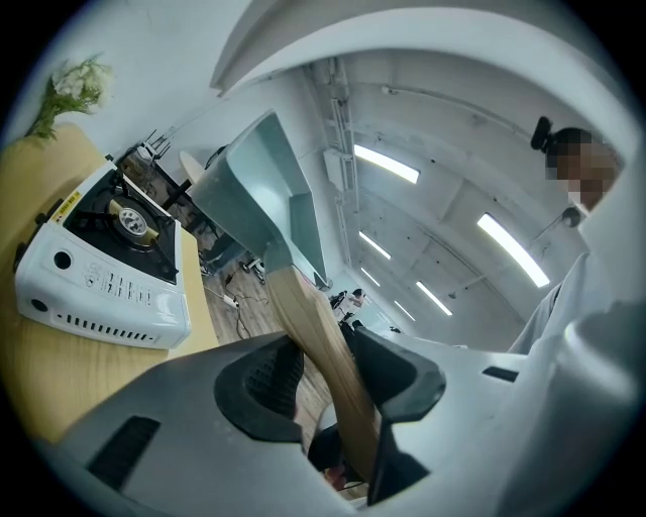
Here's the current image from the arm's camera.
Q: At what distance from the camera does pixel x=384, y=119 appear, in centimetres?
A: 171.2 centimetres
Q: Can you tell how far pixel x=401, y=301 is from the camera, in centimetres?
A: 600.6 centimetres
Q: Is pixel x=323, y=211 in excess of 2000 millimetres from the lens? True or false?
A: True
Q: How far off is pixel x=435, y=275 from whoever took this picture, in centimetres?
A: 362.1 centimetres
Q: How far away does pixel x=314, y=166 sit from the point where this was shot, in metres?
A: 3.214 metres
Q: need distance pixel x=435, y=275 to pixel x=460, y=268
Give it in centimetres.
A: 93.1 centimetres
